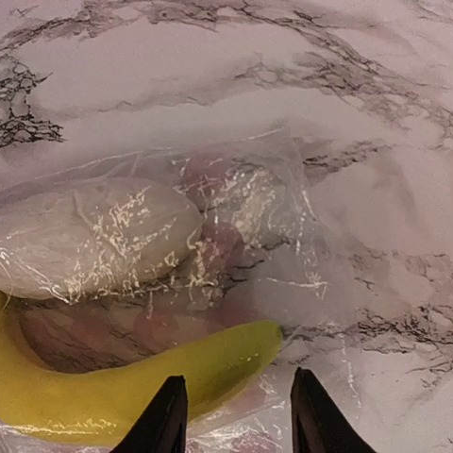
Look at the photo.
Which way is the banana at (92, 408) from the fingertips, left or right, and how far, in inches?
Should be 2.3 inches left.

